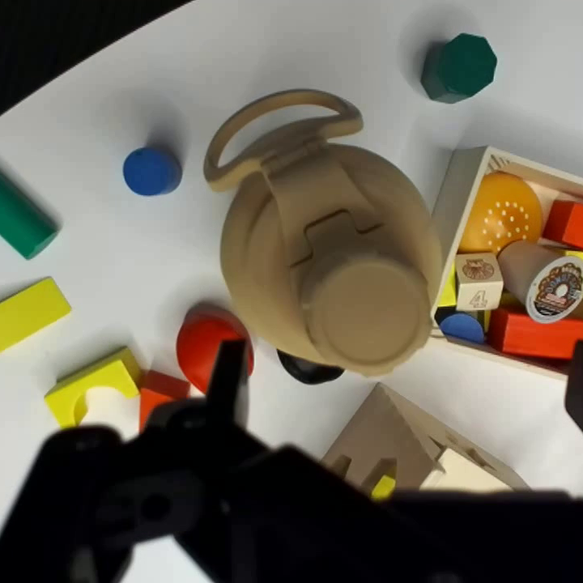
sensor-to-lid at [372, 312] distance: 181 millimetres
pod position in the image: [560, 287]
